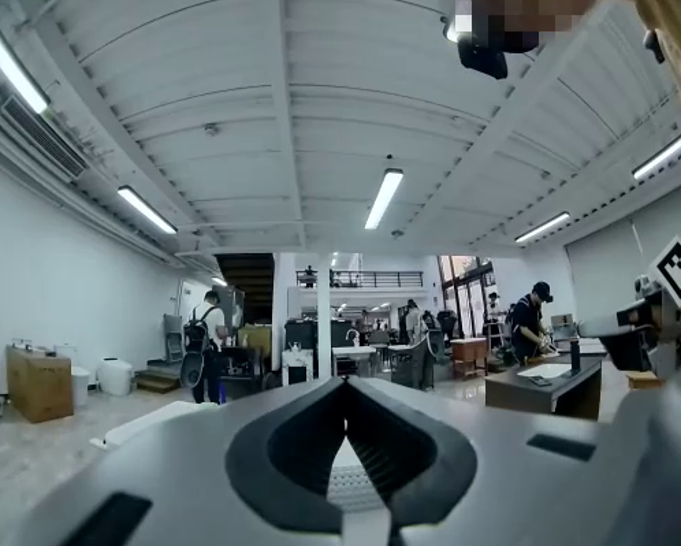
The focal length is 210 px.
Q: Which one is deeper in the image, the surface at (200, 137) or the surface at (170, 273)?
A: The surface at (170, 273) is more distant.
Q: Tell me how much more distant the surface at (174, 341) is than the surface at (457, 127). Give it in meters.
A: My estimate is 1.97 m.
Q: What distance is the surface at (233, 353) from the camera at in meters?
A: That's 2.83 m.
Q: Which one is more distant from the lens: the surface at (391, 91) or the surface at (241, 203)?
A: The surface at (241, 203) sits farther back.
